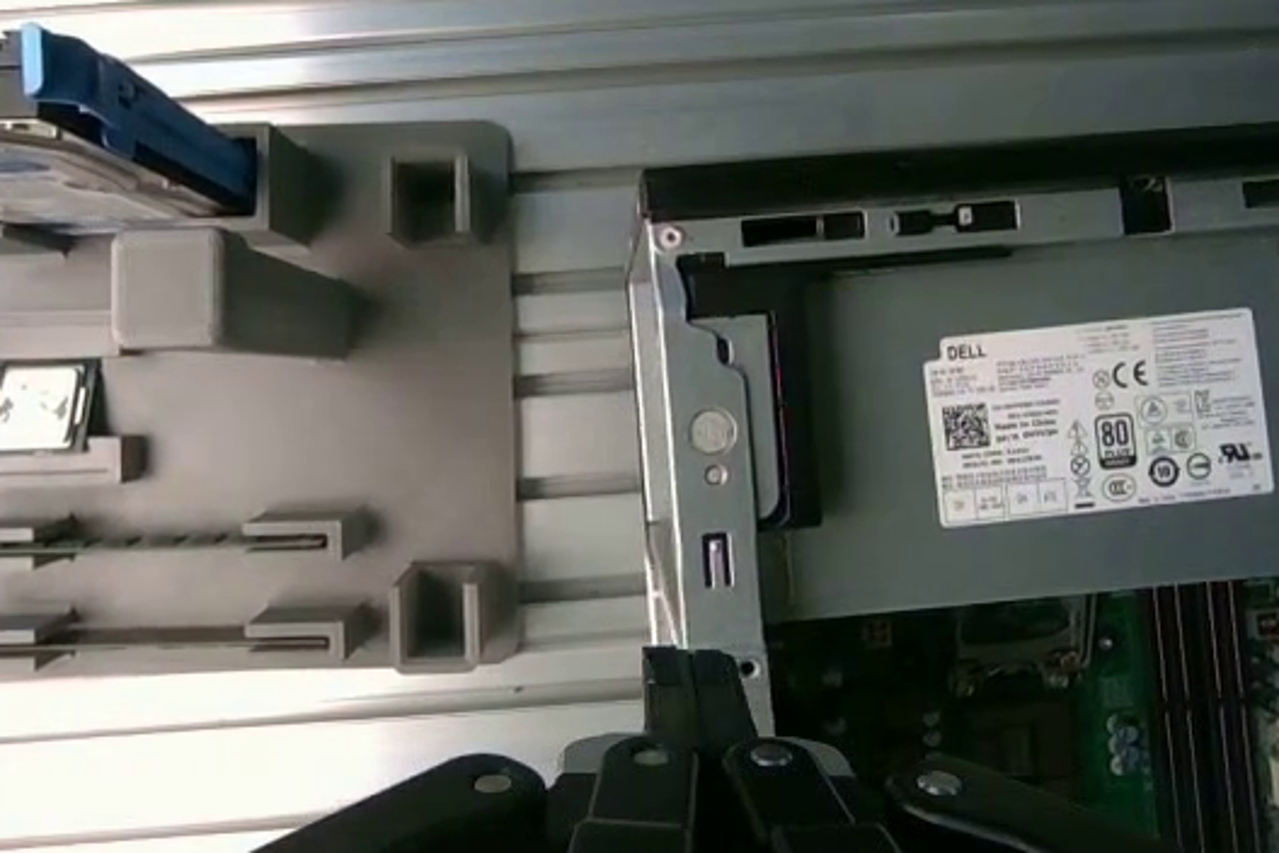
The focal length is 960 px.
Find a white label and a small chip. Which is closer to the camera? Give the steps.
White label: pixel (1059, 432), depth: about 21.7 cm
Small chip: pixel (39, 415), depth: about 35.5 cm
Depths: 21.7 < 35.5
Closer: white label
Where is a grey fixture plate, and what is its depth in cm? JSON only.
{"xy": [238, 432], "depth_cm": 36.6}
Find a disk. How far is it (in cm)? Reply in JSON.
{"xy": [30, 129], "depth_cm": 22.6}
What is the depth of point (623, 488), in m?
0.373
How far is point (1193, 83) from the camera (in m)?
0.382
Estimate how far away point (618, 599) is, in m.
0.371
